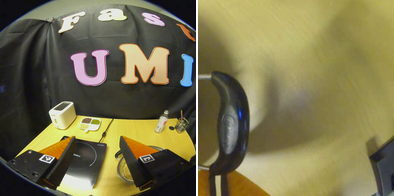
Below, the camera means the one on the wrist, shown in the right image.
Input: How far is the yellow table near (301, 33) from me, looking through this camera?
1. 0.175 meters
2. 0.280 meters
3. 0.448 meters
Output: 1
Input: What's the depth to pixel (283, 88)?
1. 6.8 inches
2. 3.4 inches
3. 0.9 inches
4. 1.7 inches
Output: 1
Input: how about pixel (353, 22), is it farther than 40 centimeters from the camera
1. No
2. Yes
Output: 1
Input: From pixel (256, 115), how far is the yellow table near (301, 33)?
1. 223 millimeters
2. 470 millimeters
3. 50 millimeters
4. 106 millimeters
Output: 4
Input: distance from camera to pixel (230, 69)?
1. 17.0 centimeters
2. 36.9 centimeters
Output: 1
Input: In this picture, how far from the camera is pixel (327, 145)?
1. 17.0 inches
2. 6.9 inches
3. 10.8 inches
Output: 2
